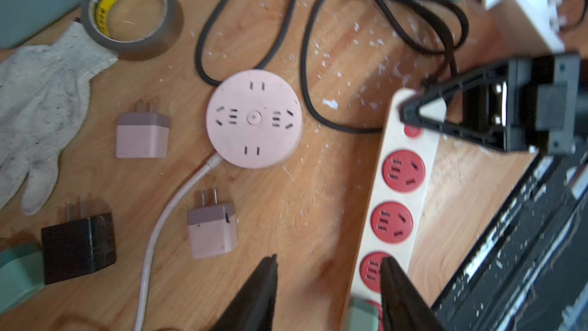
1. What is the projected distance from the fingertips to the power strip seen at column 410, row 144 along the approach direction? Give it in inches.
4.6 in.
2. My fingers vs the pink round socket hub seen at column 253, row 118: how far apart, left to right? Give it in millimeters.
75 mm left.
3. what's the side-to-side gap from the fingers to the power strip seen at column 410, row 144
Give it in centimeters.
7.7 cm right.
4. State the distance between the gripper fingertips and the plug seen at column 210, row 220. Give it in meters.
0.175 m.
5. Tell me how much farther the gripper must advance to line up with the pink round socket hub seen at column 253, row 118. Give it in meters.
0.159 m.
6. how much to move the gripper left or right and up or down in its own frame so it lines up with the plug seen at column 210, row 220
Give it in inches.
4.5 in left, 3.2 in down.
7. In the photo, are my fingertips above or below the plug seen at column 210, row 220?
Below.
